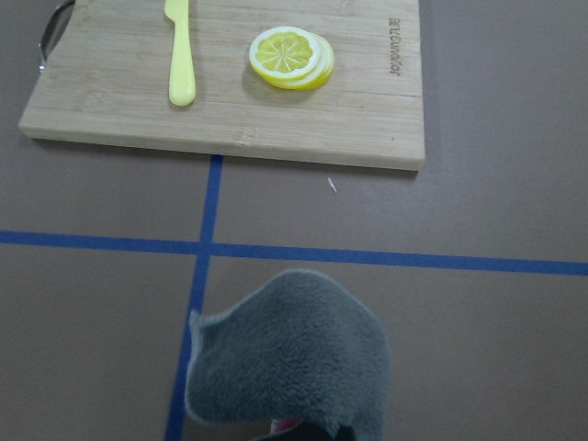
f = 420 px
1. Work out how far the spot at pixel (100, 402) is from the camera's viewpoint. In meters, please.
Approximately 0.273 m.
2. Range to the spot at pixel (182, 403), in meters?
Approximately 0.275 m.
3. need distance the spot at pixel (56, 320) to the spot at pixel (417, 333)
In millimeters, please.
Approximately 251 mm.
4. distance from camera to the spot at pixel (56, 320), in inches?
Approximately 11.6 in.
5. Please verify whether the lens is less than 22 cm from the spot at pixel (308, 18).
Nope.
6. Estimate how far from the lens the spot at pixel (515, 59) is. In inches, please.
Approximately 15.8 in.
